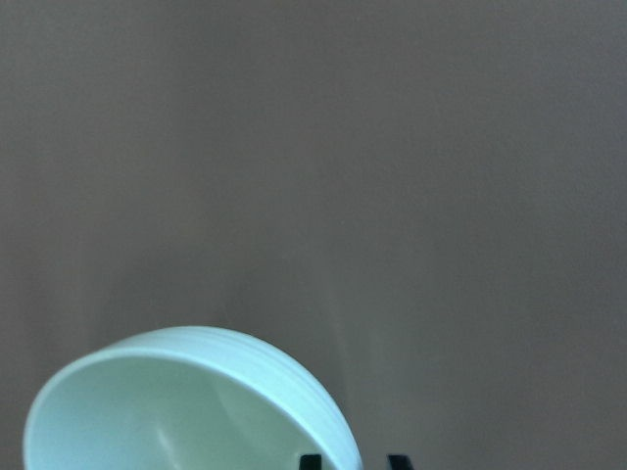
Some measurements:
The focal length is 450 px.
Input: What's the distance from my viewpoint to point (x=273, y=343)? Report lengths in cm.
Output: 20.9 cm.
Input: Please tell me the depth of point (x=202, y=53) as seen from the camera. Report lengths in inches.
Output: 8.2 in.
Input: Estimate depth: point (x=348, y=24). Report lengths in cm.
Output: 18.6 cm.
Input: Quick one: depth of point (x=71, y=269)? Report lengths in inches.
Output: 9.6 in.
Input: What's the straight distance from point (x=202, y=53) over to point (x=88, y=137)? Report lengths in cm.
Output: 7.7 cm.
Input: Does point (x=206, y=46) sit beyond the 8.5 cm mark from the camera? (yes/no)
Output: Yes.
